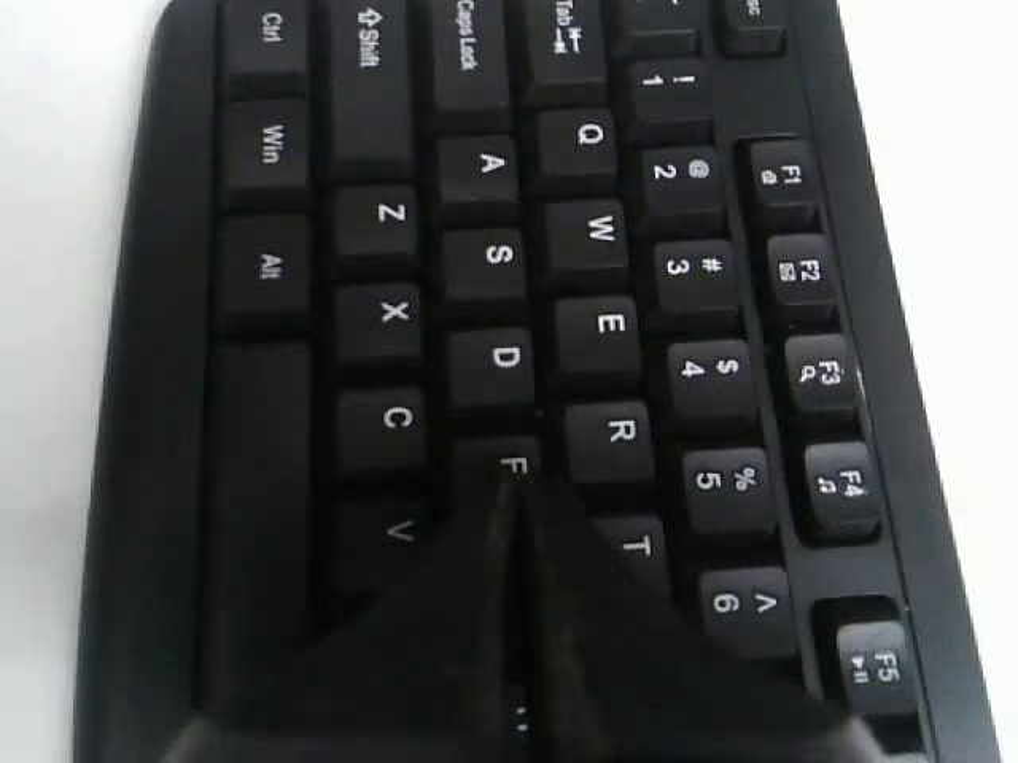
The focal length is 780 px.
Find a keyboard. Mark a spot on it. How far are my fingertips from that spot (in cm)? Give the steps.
Where the fingertips would meet: pixel (517, 569), depth ≈ 12.0 cm
Keyboard: pixel (450, 245), depth ≈ 14.1 cm
Forward = object depth − fingertip depth = 14.1 − 12.0 = 2.1 cm
Right of the fingertips ≈ -1.2 cm
Down from the fingertips ≈ -5.2 cm
Distance = √(forward² + right² + down²) = √(2.1² + (-1.2)² + (-5.2)²) = 5.7 cm
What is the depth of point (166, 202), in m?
0.145
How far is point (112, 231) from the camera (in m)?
0.157
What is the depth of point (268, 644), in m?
0.123
